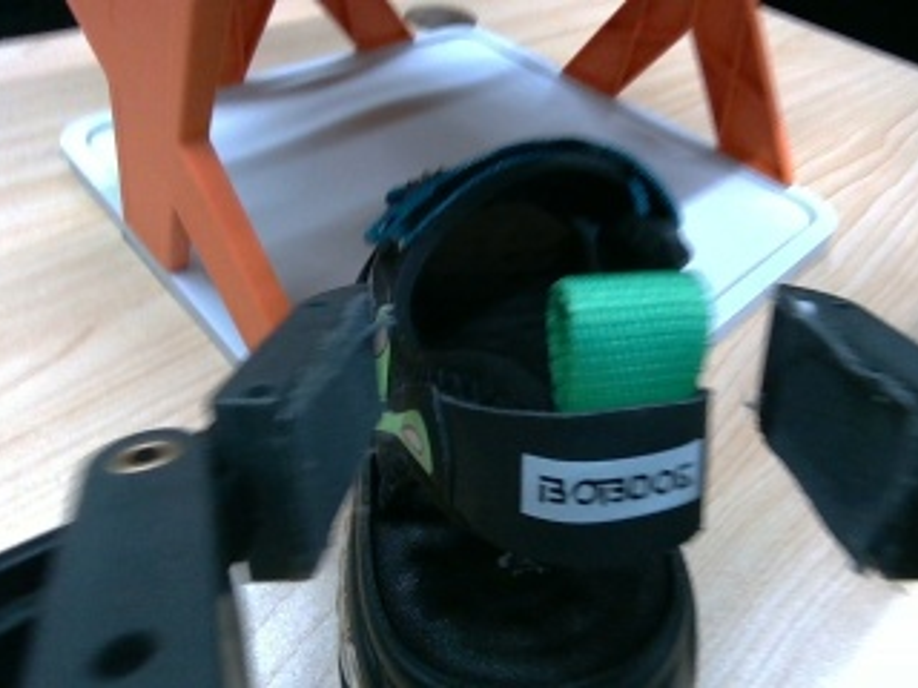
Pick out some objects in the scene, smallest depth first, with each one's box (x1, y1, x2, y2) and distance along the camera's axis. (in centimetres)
- orange plastic stand: [69, 0, 792, 347], 12.5 cm
- white tray: [60, 29, 835, 358], 27.6 cm

